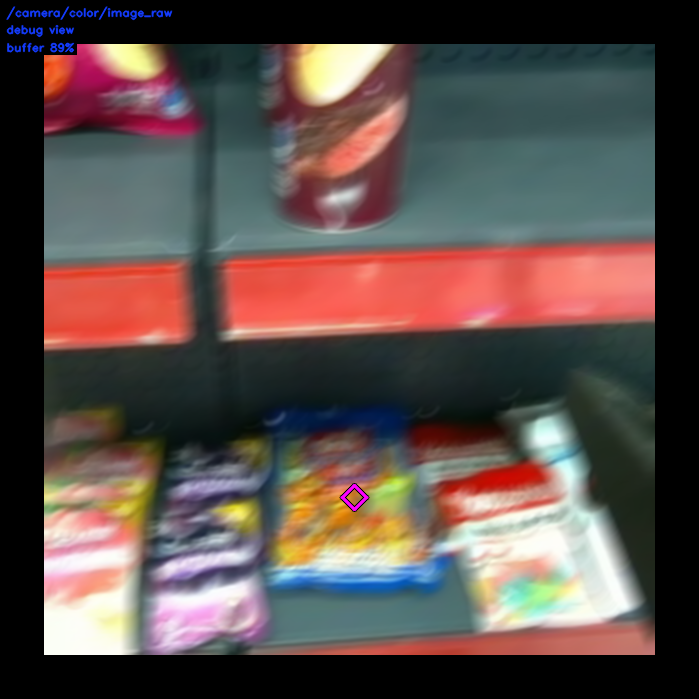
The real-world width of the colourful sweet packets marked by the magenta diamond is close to 0.154 meters.
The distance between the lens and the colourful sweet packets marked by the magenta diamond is 0.690 meters.
